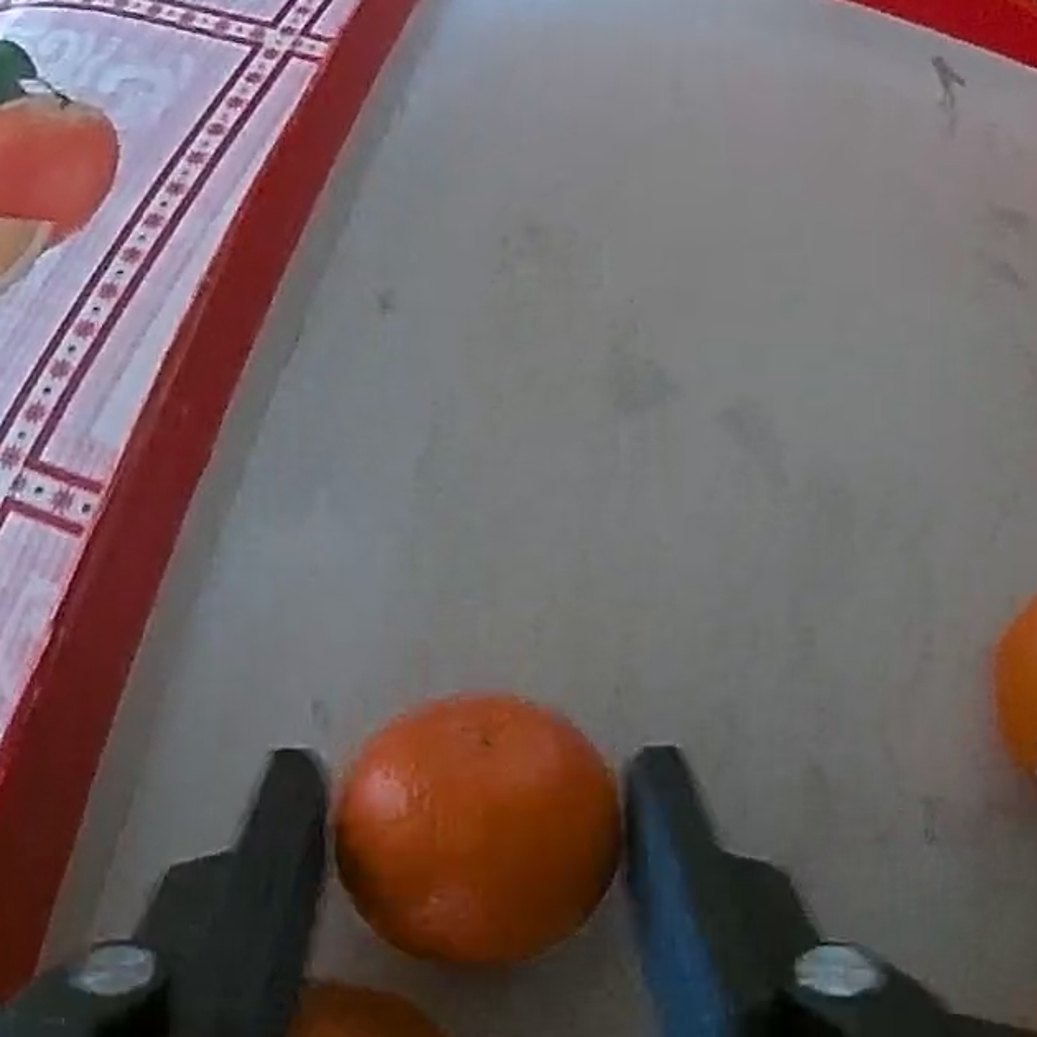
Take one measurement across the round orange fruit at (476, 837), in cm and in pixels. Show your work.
Physical size ≈ 3.1 cm
Opposite edges: (465, 697), (487, 963)
Apparent size = √((487 − 465)² + (963 − 697)²) = 267 px
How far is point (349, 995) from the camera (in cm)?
10.6
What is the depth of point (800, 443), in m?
0.17
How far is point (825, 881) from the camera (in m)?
0.13
